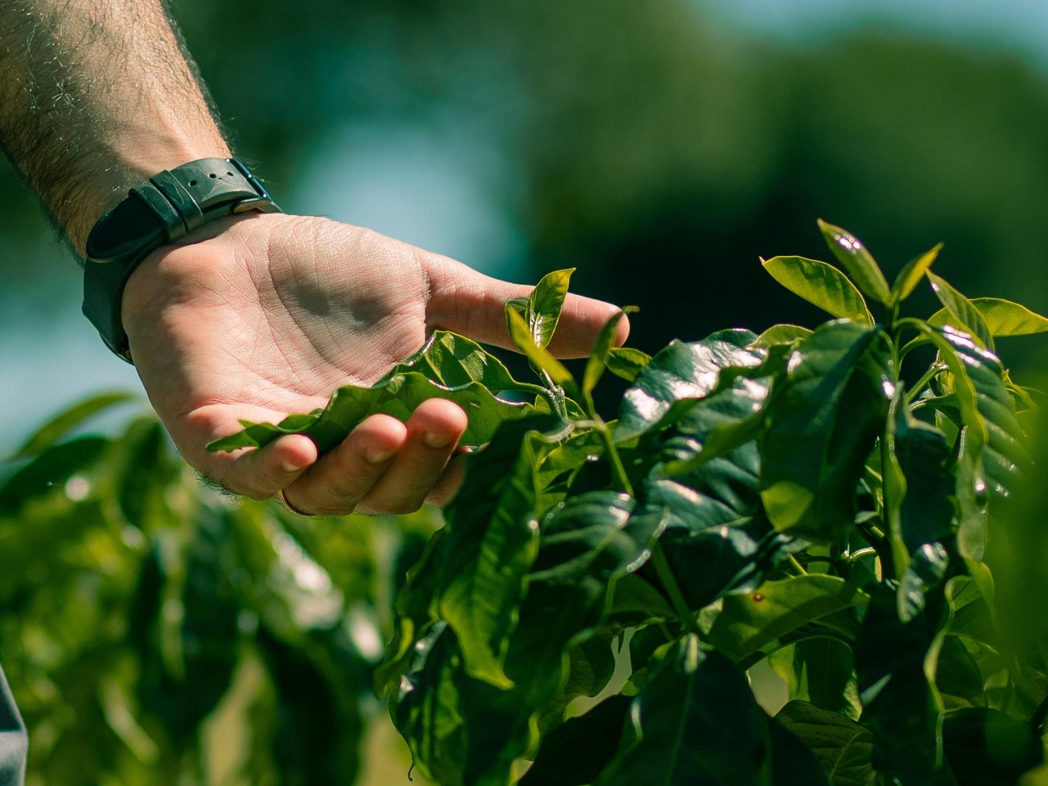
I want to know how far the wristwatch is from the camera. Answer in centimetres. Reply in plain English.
In this image, the depth of the wristwatch is roughly 67.7 cm.
